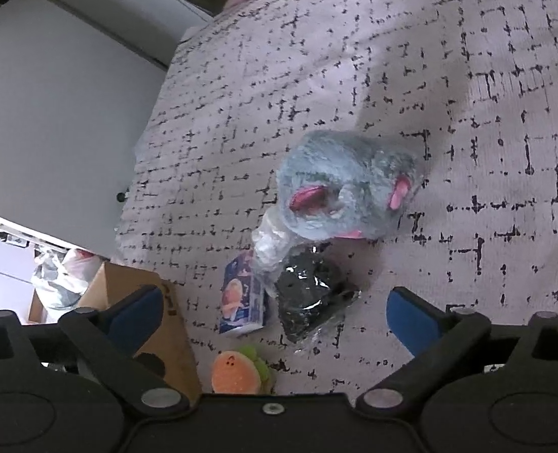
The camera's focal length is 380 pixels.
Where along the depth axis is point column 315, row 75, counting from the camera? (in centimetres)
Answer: approximately 38.1 cm
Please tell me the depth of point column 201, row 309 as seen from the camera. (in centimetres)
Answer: approximately 40.3 cm
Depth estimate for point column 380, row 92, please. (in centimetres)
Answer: approximately 30.7 cm
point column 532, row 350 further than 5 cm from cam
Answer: yes
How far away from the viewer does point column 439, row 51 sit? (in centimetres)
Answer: approximately 27.2 cm
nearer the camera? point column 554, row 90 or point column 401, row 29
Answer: point column 554, row 90
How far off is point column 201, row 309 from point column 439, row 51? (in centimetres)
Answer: approximately 34.7 cm
